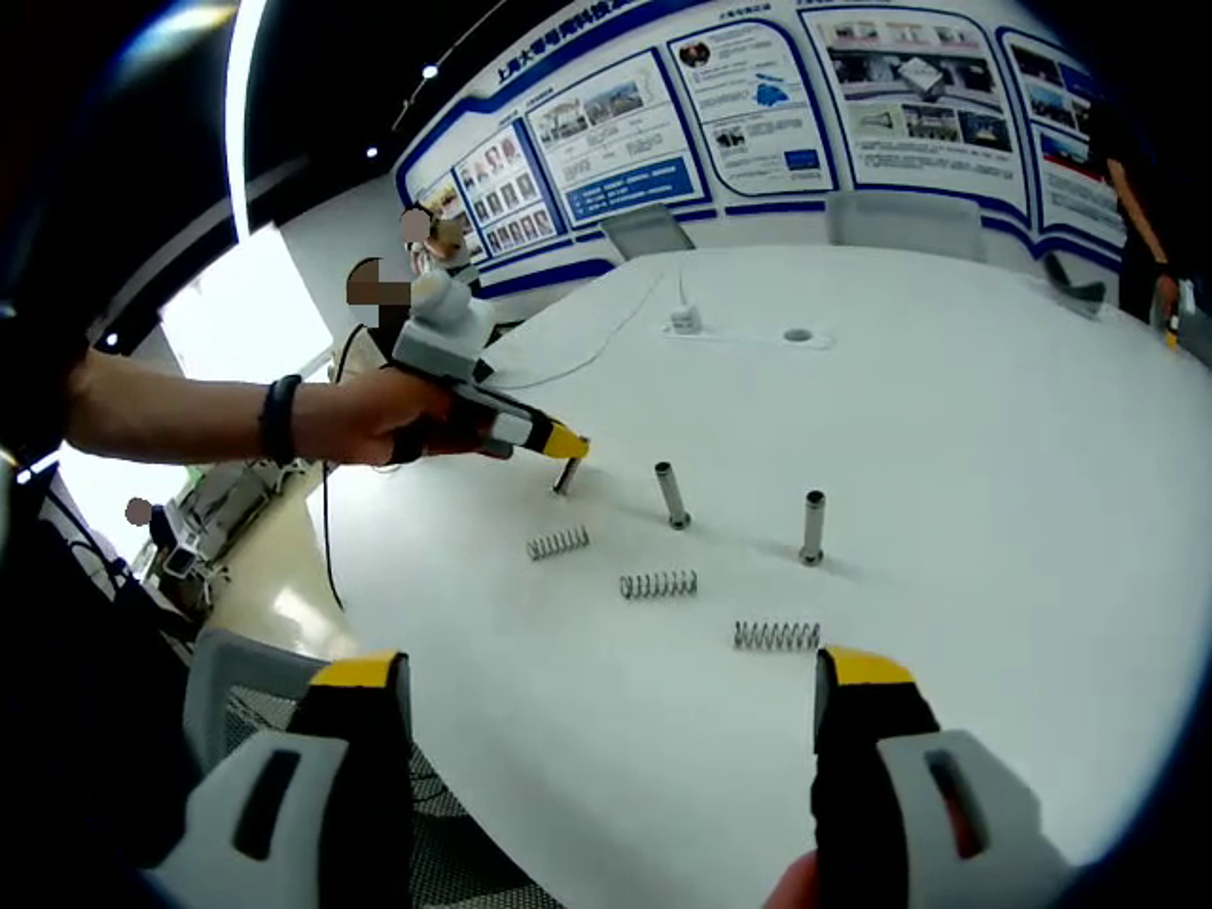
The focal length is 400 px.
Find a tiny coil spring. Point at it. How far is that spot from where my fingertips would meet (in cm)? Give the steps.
Where the fingertips would meet: pixel (625, 650), depth ≈ 12.5 cm
Tiny coil spring: pixel (663, 582), depth ≈ 26.1 cm
Ahead = object depth − fingertip depth = 26.1 − 12.5 = 13.6 cm
Right of the fingertips ≈ 3.0 cm
Down from the fingertips ≈ 1.5 cm
Total distance = √(ahead² + right² + down²) = √(13.6² + 3.0² + 1.5²) = 14.0 cm
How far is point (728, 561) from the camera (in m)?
0.259
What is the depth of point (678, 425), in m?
0.397
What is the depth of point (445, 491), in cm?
44.7
